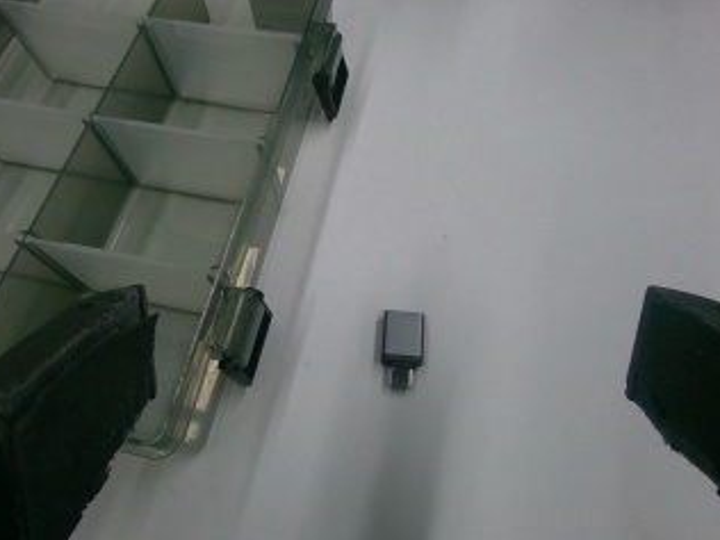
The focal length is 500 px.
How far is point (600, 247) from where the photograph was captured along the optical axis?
19.8cm

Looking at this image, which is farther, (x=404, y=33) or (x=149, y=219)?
(x=404, y=33)

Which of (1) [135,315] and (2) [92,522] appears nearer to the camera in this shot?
(1) [135,315]

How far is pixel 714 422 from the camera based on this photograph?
75 mm

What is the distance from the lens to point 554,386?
0.576 ft

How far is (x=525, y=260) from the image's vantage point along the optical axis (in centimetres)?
19.5

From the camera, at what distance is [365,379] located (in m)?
0.175

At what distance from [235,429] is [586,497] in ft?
0.386

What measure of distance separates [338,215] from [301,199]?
0.017 m

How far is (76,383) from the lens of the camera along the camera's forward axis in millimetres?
64

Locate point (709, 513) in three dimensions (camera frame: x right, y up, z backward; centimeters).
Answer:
(11.2, -7.8, -16.0)

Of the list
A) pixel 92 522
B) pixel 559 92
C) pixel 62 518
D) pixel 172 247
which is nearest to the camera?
pixel 62 518

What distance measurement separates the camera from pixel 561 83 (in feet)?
0.764

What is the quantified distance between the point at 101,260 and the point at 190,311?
38 millimetres

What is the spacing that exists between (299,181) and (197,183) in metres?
0.042

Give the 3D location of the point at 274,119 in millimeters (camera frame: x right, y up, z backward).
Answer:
(-29, 51, -169)

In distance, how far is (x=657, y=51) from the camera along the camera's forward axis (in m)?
0.242

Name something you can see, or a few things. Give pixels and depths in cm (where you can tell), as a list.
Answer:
- clear box (94, 190)
- little grey adapter (404, 338): 17.3 cm
